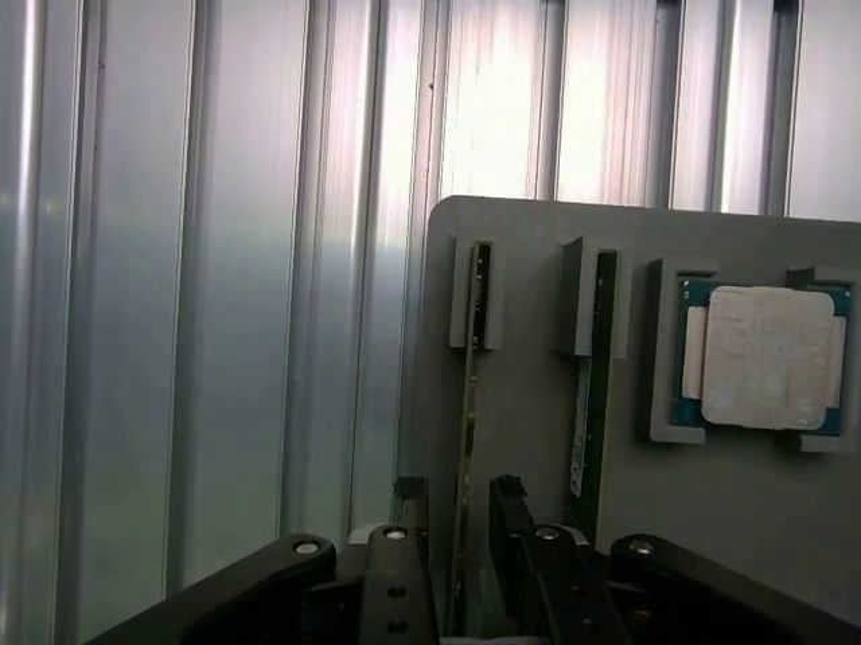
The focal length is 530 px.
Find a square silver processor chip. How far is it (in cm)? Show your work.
Position in the image: (767, 359)
Endpoints: (763, 427), (773, 288)
Size in the image = √((773 − 763)² + (427 − 288)²) = 139 px
Real size ≈ 4.2 cm
Depth = focal length × real size / size in the image = 530 × 4.2 / 139 = 16.0 cm
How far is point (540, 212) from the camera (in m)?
0.174
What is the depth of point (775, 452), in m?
0.171
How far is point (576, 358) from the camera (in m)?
0.172
